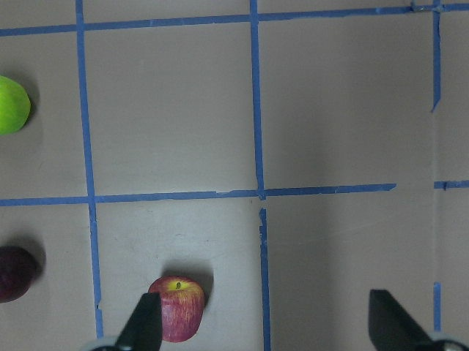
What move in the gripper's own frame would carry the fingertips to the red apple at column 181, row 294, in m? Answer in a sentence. It's 0.083 m left, 0.117 m down and 0.248 m forward in the gripper's frame.
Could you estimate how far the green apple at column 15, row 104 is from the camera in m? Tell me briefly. 0.434 m or so.
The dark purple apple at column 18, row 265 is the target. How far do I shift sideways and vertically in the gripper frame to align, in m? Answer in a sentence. Move 0.302 m left and 0.091 m down.
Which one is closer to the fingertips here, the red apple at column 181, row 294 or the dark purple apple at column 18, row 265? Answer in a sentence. It would be the red apple.
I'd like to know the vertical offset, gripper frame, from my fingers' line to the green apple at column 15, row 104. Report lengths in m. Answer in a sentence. The green apple at column 15, row 104 is 0.119 m up.
